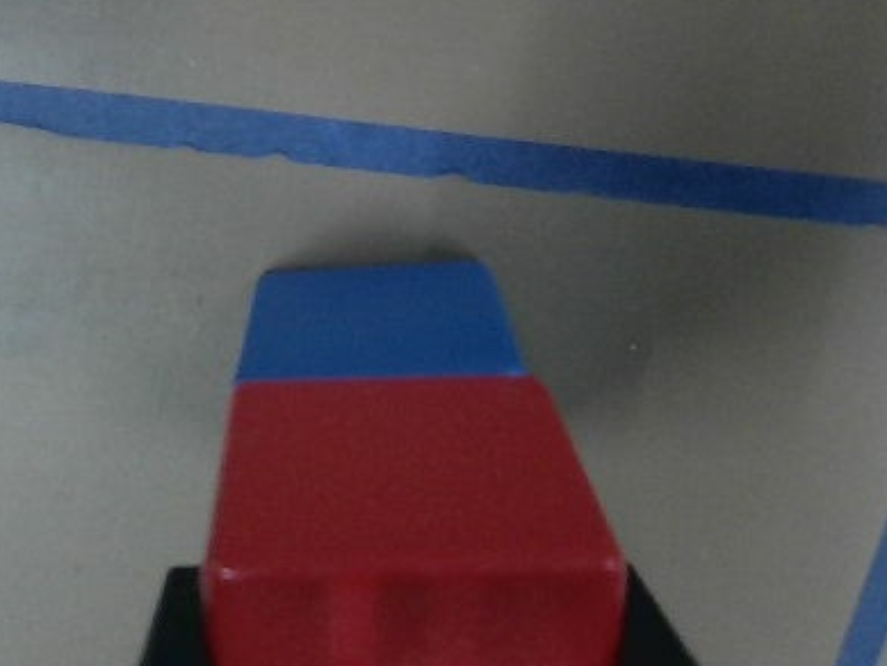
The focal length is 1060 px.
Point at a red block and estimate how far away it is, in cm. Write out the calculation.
Position in the image: (413, 571)
Edges: (204, 581), (623, 581)
Span in the image = 623 - 204 = 419 px
Actual span ≈ 4.9 cm
Distance from the camera = focal length * actual span / span in the image = 1060 * 4.9 / 419 = 12.4 cm
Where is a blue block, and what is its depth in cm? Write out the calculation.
Position in the image: (413, 318)
Edges: (250, 324), (506, 318)
Span in the image = sqrt((506 - 250)^2 + (324 - 318)^2) = 256 px
Actual span ≈ 4.6 cm
Distance from the camera = focal length * actual span / span in the image = 1060 * 4.6 / 256 = 19.0 cm
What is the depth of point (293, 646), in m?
0.126
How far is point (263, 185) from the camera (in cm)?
21.4
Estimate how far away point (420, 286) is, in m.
0.206
